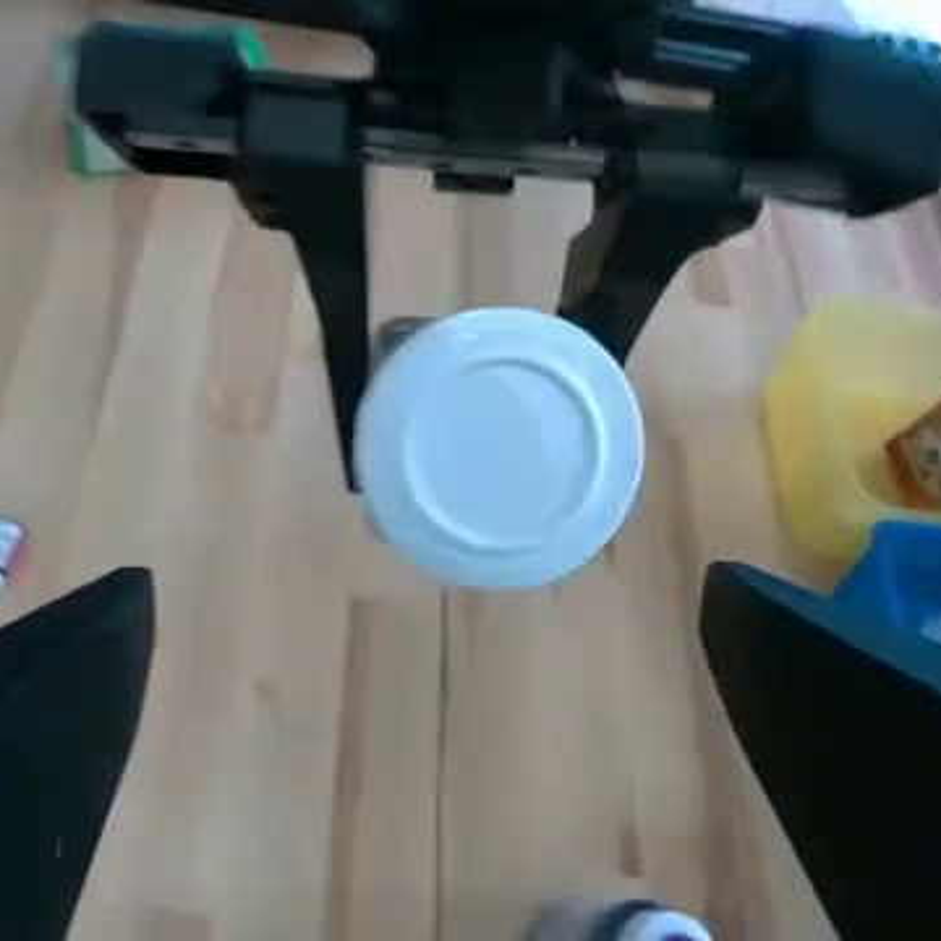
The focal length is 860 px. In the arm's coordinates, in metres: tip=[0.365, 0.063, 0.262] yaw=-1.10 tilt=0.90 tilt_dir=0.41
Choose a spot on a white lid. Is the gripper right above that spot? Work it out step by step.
White lid: pixel (503, 448)
Spot straight below the gripper: (345, 860)
Offset right in the image ≈ 0.010 m
Offset up in the image ≈ 0.029 m
Image right, in the arm's axes = (cos(yaw), sin(yaw)) = (cos(-1.10), sin(-1.10)) = (0.454, -0.891)
Image up, in the arm's axes = (-sin(yaw), cos(yaw)) = (0.891, 0.454)
Move = offset right · image right + offset up · image up = 0.010 · (0.454, -0.891) + 0.029 · (0.891, 0.454) = (0.030, 0.004) m
Target = tip + move = (0.365, 0.063) + (0.030, 0.004) = (0.395, 0.067) m
Length of the move = √(0.030² + 0.004²) = 0.030 m
Lined up (within 0.02 m)? 0.030 ≥ 0.02, so no
